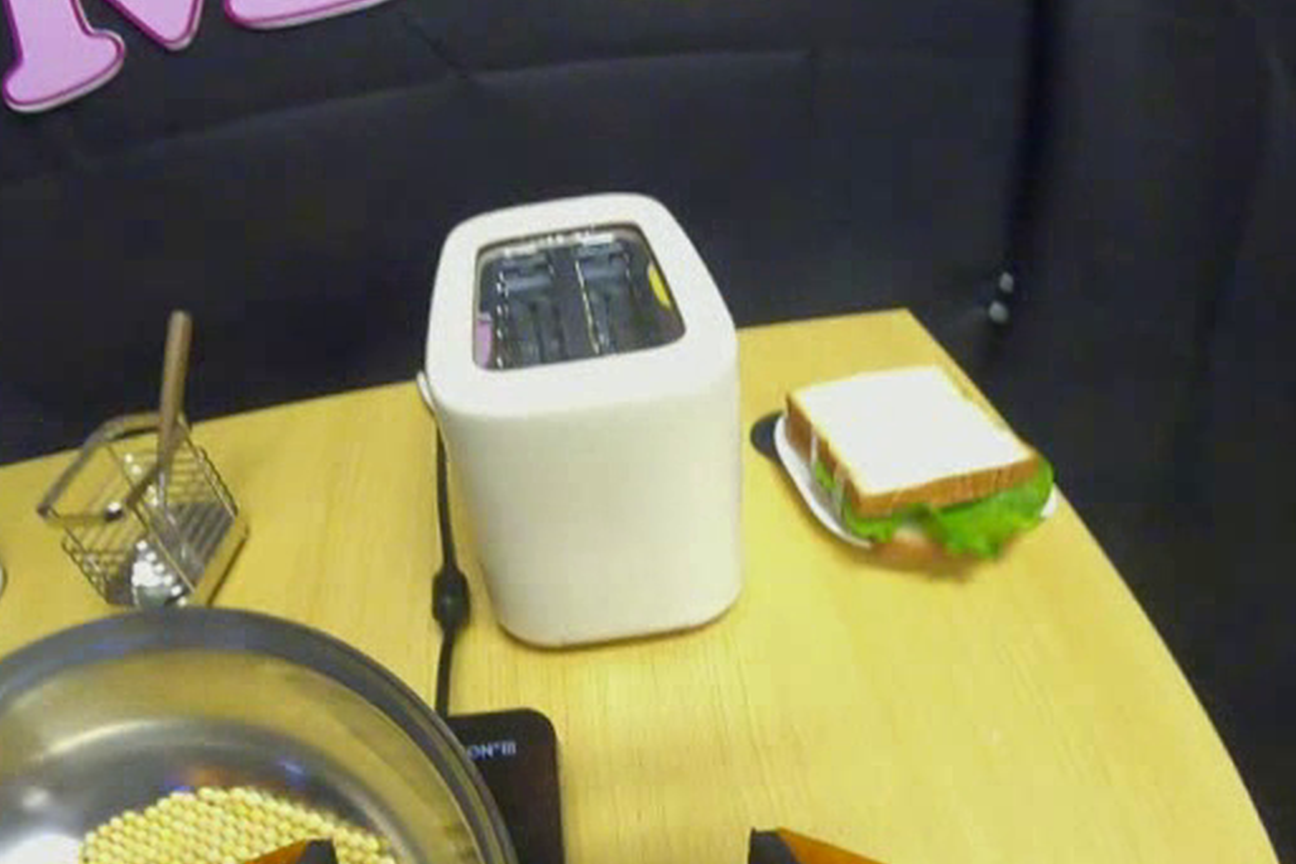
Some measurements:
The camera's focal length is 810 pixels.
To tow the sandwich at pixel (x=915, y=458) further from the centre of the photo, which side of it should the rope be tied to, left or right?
right

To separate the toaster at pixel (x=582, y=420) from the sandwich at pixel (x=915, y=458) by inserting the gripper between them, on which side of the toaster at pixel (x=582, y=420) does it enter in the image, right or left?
right

